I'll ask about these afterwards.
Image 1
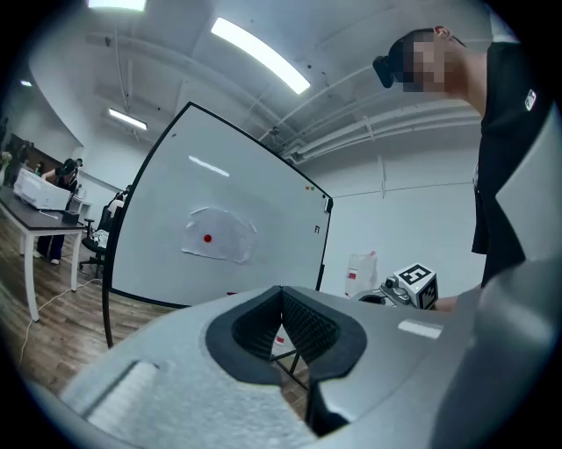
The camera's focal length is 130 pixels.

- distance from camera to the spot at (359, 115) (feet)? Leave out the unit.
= 5.2
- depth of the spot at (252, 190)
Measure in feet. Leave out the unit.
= 2.3
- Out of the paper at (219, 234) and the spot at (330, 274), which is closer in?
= paper at (219, 234)
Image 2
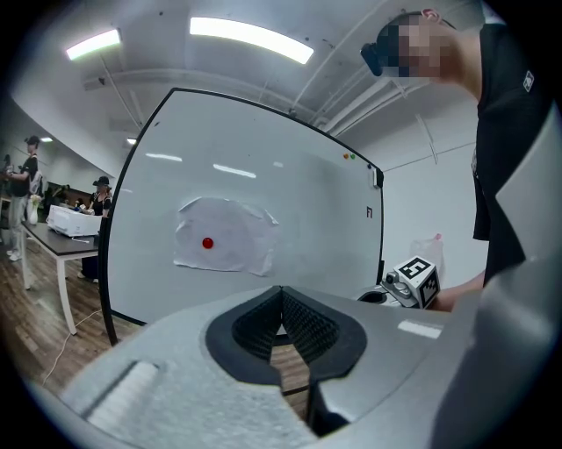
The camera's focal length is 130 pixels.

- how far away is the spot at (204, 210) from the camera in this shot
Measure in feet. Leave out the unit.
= 1.2
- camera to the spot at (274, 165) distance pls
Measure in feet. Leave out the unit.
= 1.5
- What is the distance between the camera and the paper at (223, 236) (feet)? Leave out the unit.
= 1.3
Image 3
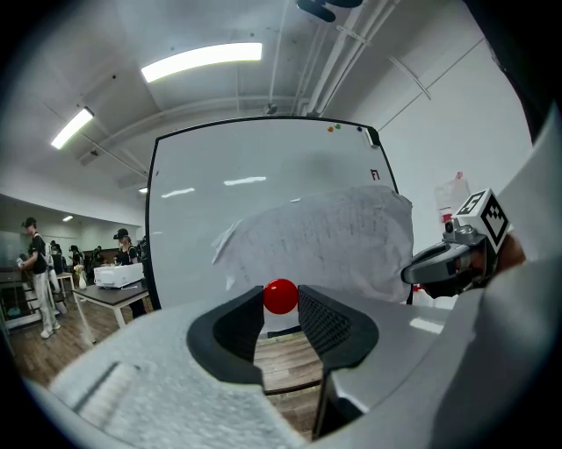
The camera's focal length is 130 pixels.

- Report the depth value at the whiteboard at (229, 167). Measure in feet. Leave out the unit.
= 1.3
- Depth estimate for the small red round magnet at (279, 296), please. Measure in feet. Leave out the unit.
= 0.3
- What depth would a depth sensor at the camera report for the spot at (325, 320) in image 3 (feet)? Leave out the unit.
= 0.2
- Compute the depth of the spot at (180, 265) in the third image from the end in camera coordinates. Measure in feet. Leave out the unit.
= 1.5
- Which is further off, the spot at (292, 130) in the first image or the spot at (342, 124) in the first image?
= spot at (292, 130) in the first image
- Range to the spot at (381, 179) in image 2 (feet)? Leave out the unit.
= 2.3
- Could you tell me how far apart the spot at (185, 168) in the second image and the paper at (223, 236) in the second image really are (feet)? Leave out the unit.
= 0.8
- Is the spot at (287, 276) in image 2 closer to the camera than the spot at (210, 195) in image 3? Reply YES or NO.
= NO
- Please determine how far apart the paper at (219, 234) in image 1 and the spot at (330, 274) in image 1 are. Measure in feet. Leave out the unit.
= 4.9
